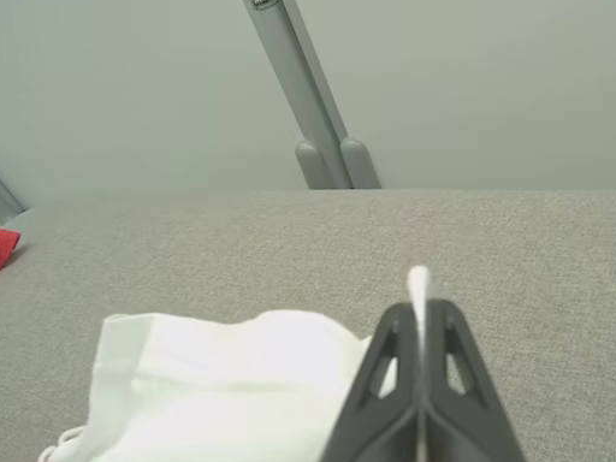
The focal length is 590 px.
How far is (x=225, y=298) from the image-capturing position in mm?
368

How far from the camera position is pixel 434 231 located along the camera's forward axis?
0.35 m

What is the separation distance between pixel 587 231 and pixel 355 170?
1.683 ft

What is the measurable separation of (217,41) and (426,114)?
0.28 metres

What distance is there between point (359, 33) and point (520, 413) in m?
0.52

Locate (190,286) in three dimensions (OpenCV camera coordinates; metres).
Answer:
(-0.074, 0.037, 0.396)

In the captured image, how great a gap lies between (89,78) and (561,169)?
2.310ft

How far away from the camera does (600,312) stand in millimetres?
253

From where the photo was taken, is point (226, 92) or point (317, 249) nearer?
point (317, 249)

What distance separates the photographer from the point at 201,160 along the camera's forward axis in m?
0.95

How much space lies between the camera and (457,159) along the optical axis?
0.70 m

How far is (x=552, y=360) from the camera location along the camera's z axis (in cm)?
24.1

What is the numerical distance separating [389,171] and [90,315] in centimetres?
45.5

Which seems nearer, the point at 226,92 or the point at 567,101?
the point at 567,101

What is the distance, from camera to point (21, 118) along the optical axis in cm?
114.3

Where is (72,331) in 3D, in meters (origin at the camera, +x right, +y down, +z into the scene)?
(-0.151, 0.066, 0.406)

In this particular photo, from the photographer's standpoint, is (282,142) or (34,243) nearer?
(34,243)

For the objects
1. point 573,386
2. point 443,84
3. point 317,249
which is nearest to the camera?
point 573,386

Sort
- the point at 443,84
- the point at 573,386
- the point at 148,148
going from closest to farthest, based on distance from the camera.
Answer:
the point at 573,386, the point at 443,84, the point at 148,148

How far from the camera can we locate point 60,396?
0.35 meters

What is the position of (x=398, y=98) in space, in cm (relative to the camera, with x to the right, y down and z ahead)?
(10.6, -15.4, 68.7)

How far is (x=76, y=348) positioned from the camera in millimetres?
386

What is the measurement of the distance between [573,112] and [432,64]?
15.7 cm
